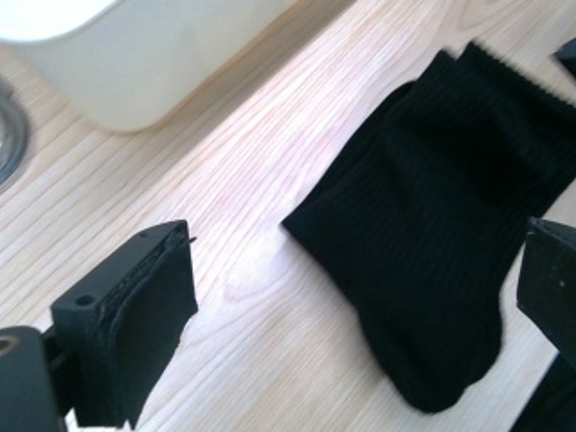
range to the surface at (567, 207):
7.2 inches.
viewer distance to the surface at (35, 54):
5.3 inches.
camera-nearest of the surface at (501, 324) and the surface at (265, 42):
The surface at (501, 324).
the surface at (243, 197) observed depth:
7.5 inches.
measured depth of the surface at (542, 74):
8.1 inches.
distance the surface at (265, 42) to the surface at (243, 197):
3.6 inches.
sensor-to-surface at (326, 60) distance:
8.4 inches.
